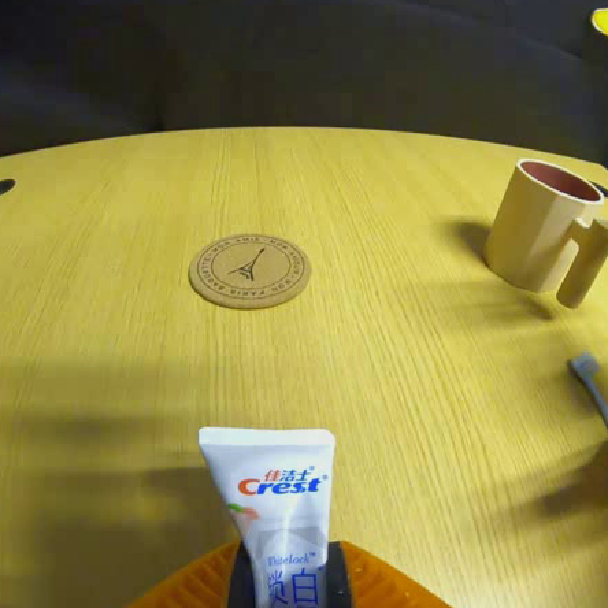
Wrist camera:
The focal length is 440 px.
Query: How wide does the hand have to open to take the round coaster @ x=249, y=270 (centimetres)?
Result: 9.2 centimetres
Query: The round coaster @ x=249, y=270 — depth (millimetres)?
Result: 321 millimetres
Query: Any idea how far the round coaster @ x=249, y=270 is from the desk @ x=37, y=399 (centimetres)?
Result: 18.2 centimetres
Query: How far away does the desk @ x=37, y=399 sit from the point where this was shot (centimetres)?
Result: 23.3 centimetres
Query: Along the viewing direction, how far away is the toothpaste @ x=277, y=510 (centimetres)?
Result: 12.1 centimetres
